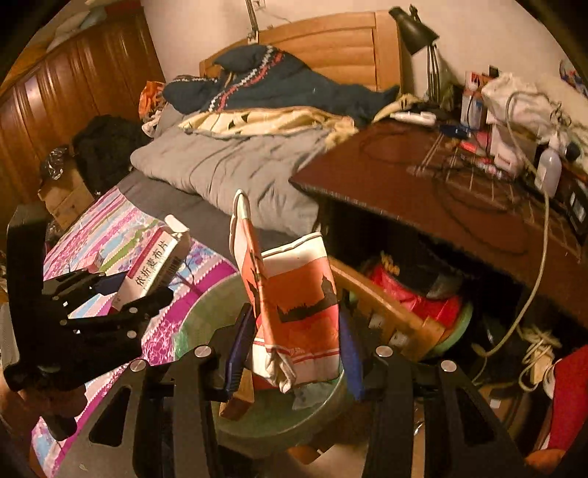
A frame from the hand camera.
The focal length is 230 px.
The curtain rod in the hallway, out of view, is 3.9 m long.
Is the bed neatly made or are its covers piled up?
Covers piled up
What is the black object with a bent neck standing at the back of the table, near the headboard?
A desk lamp
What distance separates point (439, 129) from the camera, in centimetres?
50.4
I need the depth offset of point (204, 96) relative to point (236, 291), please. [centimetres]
68.6
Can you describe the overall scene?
This is a cluttered bedroom with a wooden bed heaped with bedding and a dark brown table covered in cables and small items. In the foreground, black gripper arms hold an orange and white item over a pale green bin, while another black gripper on the left holds a white package with Chinese writing.
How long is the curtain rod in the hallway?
The curtain rod in the hallway is 3.9 m long.
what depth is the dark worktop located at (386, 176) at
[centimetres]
37.0
